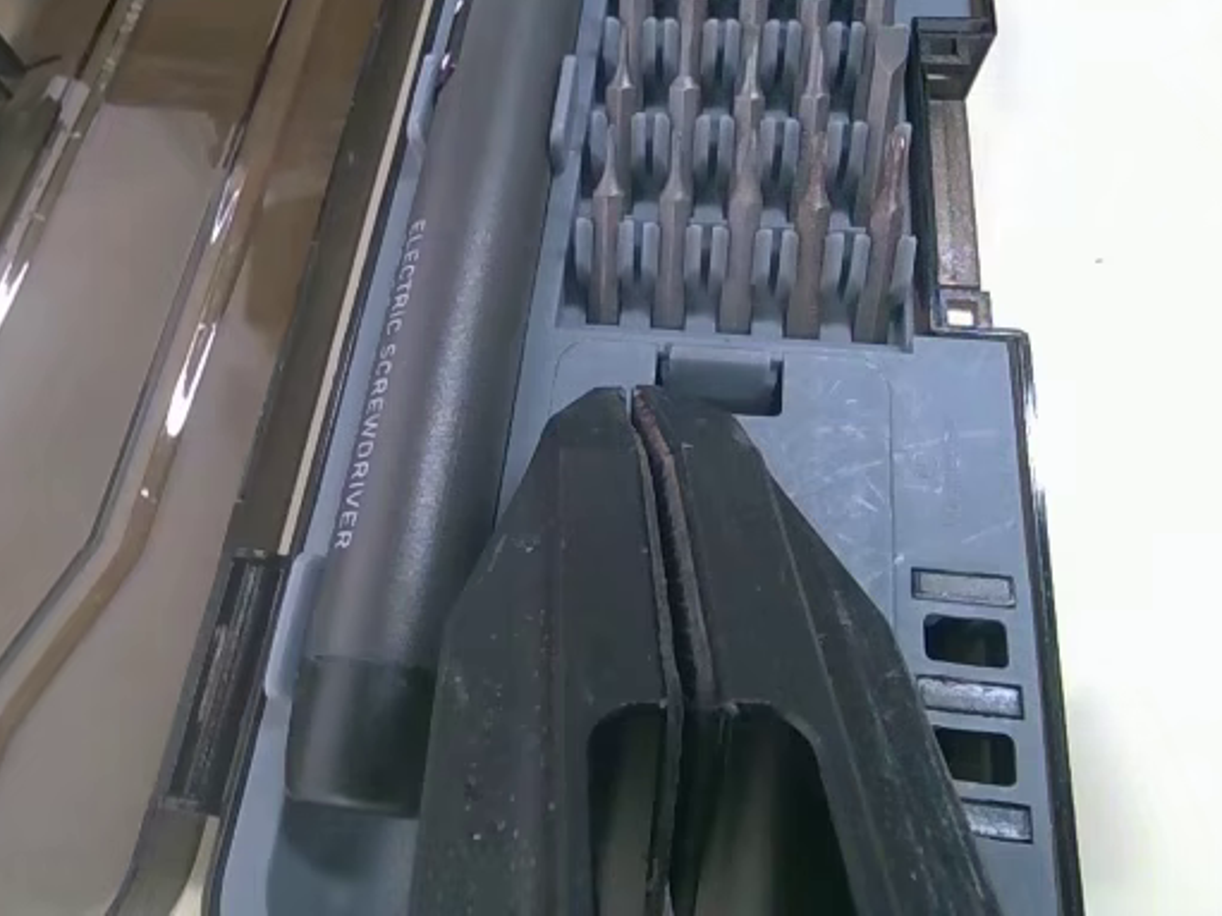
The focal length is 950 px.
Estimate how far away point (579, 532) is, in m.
0.07
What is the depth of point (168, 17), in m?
0.17
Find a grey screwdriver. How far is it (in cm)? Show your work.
Location: (472, 247)
Endpoints: (407, 279), (528, 309)
Span in pixels = √((528 - 407)² + (309 - 279)²) = 125 px
True span ≈ 1.4 cm
Distance from the camera = focal length × true span / span in pixels = 950 × 1.4 / 125 = 10.6 cm
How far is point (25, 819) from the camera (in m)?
0.11
